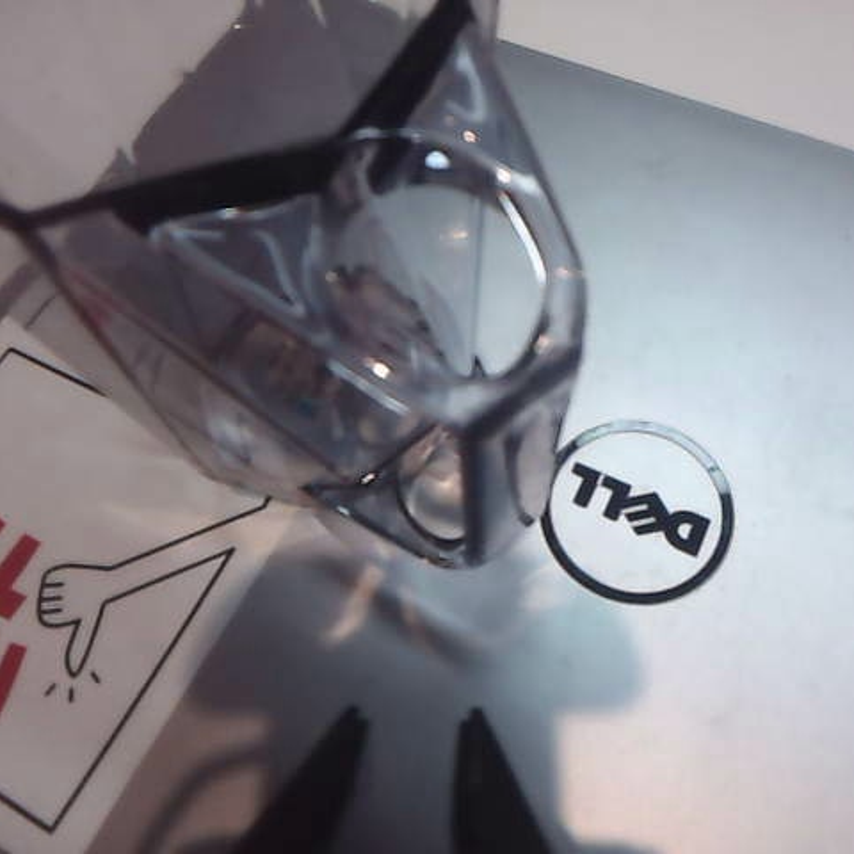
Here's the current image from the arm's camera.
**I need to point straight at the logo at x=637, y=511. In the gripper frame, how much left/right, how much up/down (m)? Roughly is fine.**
Right by 0.04 m, down by 0.02 m.

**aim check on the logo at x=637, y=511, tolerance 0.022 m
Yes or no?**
No.

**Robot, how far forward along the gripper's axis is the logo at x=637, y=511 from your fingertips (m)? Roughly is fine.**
0.07 m.

